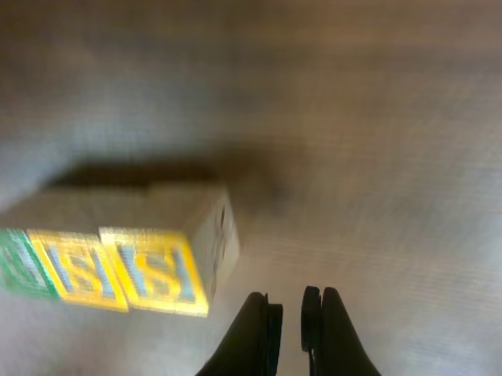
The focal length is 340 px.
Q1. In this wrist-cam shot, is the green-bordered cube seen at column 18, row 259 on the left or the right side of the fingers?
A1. left

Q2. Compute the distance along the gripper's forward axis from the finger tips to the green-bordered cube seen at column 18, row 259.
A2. I'd say 2.5 centimetres.

